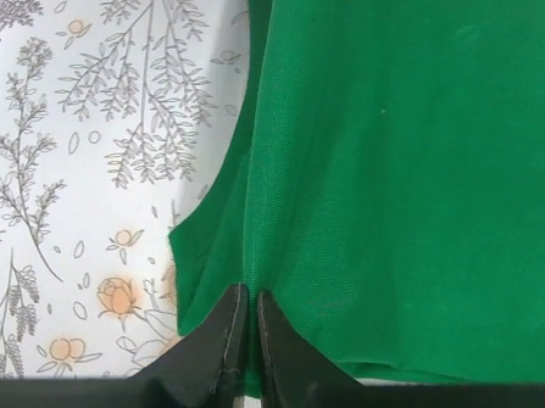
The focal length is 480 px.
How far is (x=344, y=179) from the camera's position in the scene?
0.706 feet

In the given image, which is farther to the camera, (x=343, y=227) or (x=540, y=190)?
(x=540, y=190)

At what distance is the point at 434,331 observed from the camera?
231mm

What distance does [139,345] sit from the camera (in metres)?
0.231

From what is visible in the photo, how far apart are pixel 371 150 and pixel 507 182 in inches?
2.87

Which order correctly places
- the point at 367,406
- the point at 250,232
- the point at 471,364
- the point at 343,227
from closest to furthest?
1. the point at 367,406
2. the point at 250,232
3. the point at 343,227
4. the point at 471,364

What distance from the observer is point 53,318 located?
0.759 feet

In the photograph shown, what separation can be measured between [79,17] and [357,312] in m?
0.210

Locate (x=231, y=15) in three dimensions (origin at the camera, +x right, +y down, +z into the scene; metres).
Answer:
(-0.022, -0.101, 0.263)

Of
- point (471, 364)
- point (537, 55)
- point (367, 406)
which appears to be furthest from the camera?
point (537, 55)

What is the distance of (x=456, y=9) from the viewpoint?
0.823ft

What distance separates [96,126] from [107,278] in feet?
0.261

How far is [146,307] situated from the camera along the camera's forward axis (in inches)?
9.23

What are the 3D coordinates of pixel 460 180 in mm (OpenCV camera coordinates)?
(93, -11, 243)

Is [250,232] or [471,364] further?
[471,364]

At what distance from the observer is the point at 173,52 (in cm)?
25.8

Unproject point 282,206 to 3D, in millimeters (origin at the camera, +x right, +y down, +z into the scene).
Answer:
(3, 1, 157)

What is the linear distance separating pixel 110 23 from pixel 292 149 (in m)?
0.156

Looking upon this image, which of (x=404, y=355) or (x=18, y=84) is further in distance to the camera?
(x=18, y=84)

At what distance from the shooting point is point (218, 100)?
255mm

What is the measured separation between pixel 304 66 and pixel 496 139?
12.9 cm

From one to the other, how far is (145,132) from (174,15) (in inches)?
2.61

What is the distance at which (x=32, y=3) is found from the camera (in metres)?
0.259
